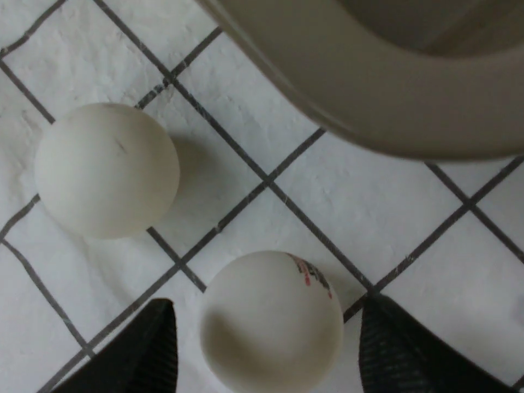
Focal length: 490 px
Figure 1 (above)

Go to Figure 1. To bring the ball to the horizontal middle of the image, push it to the right.
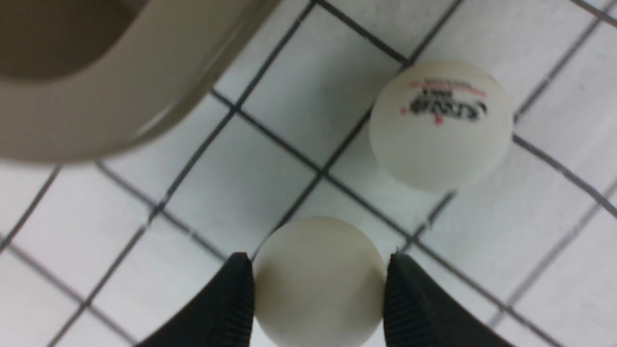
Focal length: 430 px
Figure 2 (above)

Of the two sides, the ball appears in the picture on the right.
